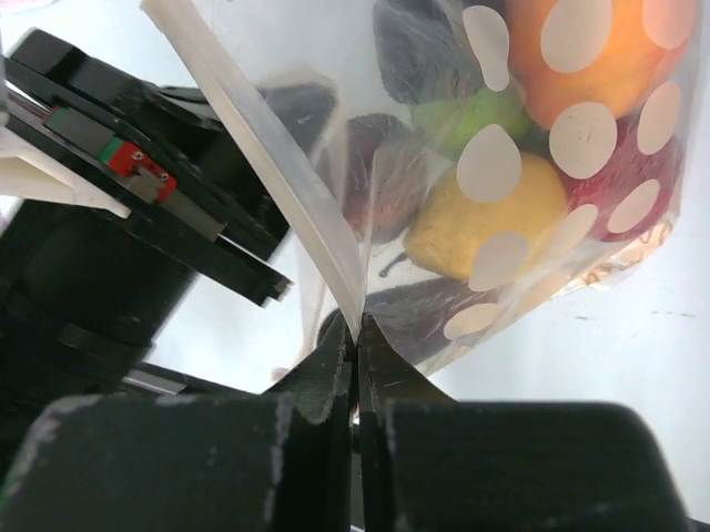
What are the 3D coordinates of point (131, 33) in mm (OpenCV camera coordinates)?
(-231, -238, 433)

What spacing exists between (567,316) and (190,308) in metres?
0.435

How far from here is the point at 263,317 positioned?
490 mm

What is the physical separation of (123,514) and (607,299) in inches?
13.51

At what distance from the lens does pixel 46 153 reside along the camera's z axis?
0.421 feet

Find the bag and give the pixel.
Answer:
[333, 188]

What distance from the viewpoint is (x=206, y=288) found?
20.49 inches

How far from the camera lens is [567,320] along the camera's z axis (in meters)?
0.330

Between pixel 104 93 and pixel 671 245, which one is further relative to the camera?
pixel 671 245

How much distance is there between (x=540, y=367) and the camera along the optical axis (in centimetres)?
35.4

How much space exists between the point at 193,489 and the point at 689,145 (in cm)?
32.2

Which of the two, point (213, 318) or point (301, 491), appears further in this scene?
point (213, 318)

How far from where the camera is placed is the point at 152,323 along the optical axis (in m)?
0.168

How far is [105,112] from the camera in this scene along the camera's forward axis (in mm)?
137

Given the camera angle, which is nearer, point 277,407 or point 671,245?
point 277,407

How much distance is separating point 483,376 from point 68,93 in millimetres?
352

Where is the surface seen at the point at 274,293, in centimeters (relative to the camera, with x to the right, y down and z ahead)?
(-3.6, 1.0, 18.3)

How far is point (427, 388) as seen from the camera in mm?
85
